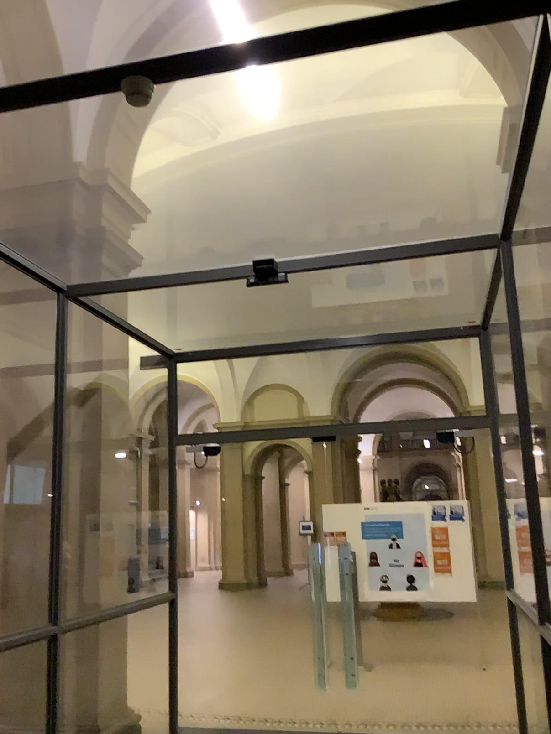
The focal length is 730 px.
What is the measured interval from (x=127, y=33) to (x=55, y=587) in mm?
3194

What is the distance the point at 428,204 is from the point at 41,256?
7.22 ft

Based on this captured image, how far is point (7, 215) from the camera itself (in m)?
3.68

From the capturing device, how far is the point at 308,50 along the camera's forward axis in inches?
94.5

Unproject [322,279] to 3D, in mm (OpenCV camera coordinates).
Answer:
(307, -569, 4781)

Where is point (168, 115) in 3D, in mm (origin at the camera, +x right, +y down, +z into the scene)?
(-441, -1035, 3008)

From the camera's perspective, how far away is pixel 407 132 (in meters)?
3.07

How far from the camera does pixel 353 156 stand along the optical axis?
3253mm

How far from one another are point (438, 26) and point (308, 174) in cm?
124

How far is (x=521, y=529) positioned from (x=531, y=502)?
6.0 inches

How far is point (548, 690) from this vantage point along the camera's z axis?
141 inches

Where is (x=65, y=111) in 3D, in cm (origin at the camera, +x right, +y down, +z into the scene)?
(-80, -97, 277)

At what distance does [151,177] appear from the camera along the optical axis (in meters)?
3.40

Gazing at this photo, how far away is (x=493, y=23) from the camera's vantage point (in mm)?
2214

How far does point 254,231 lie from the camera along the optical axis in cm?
402

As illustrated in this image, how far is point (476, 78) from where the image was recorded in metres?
2.76

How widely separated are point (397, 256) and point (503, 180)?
921 millimetres
